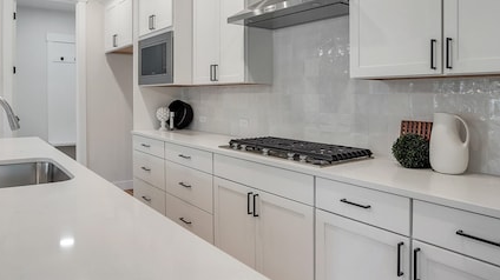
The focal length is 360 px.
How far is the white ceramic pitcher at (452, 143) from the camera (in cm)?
167.4
